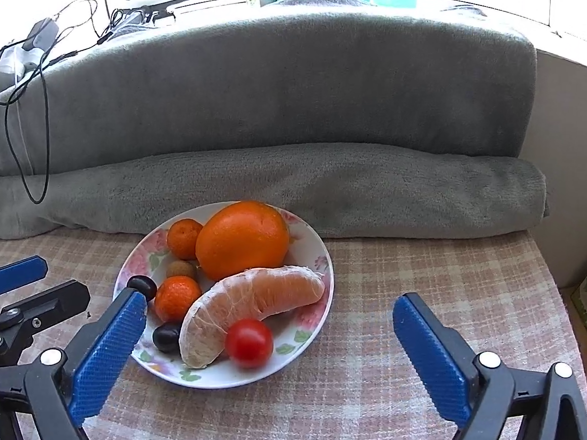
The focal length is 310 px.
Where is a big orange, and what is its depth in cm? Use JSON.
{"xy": [247, 235], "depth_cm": 22.2}
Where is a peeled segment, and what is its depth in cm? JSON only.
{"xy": [258, 293], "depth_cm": 19.8}
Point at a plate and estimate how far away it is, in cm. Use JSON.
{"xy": [294, 329], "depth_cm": 19.9}
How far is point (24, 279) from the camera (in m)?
0.175
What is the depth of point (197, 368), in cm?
18.2
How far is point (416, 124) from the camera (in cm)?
25.5
